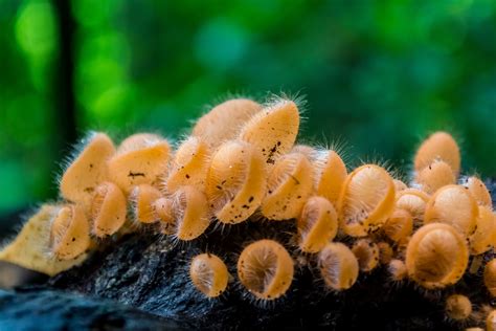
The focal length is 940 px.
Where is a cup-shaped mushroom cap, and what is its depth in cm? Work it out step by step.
Position in the image: (235, 181)
Edge pixels: (230, 223), (240, 140)
Apparent span = sqrt((240 - 230)^2 + (223 - 140)^2) = 84 px
Real span ≈ 2.1 cm
Depth = focal length * real span / apparent span = 940 * 2.1 / 84 = 23.5 cm
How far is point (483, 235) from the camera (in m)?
0.246
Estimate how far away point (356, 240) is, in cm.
24.1
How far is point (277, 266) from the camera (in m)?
0.227
